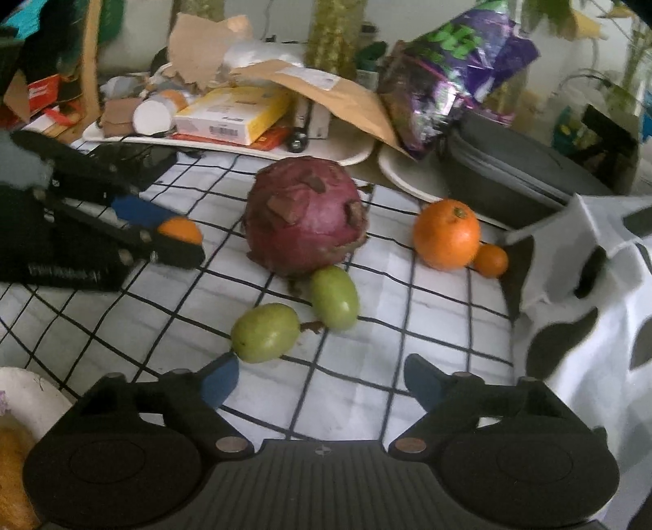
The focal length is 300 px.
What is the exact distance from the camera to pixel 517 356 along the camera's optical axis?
0.170 m

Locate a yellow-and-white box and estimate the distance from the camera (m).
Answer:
(231, 115), 0.289 m

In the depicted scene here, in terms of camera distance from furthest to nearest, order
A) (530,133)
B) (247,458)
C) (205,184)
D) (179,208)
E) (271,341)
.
(530,133) > (205,184) > (179,208) > (271,341) > (247,458)

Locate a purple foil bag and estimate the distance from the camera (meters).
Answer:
[460,69], 0.225 meters

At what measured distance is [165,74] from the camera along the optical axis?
27.2cm

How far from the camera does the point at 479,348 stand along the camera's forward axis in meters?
0.180

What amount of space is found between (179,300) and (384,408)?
14.2 centimetres

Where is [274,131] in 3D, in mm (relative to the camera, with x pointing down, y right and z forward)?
(-176, -56, 319)

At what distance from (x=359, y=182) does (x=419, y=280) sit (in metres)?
0.118

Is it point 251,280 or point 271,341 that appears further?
point 251,280

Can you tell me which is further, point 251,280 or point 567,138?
point 567,138

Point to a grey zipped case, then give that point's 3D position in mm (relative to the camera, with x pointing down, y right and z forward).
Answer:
(509, 175), at (-87, 151, 202)

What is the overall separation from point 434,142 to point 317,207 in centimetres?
19.6

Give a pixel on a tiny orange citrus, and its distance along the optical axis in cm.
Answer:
(491,261), 21.2 cm

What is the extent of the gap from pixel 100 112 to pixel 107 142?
0.549 m

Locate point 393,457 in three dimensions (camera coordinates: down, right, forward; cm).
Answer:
(3.6, 1.5, 5.5)

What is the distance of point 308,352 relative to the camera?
0.561 ft

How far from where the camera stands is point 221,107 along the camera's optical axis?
11.85 inches

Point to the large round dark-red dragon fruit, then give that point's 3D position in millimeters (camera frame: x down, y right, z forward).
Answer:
[305, 215], at (-35, -9, 156)

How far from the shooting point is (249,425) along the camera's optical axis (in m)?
0.143

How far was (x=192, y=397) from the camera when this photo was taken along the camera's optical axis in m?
0.073

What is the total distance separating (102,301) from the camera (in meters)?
0.175

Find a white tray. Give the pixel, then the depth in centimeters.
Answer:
[252, 152], 27.2 centimeters
